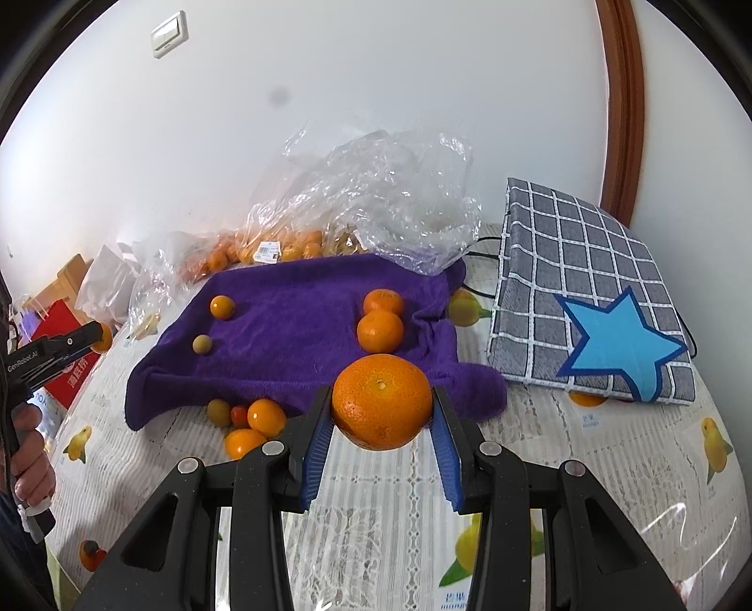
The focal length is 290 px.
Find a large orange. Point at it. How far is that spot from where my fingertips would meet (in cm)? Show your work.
Where the fingertips would meet: at (384, 399), depth ≈ 12.9 cm
Large orange: at (382, 402), depth ≈ 10.1 cm
Forward = object depth − fingertip depth = 10.1 − 12.9 = -2.8 cm
Right of the fingertips ≈ -0.1 cm
Down from the fingertips ≈ -0.7 cm
Straight-line distance = √(forward² + right² + down²) = √((-2.8)² + (-0.1)² + (-0.7)²) = 2.9 cm
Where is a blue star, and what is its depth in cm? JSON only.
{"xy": [620, 344], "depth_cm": 20.9}
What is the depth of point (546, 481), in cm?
6.5
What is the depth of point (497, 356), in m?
0.230
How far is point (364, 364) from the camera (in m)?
0.114
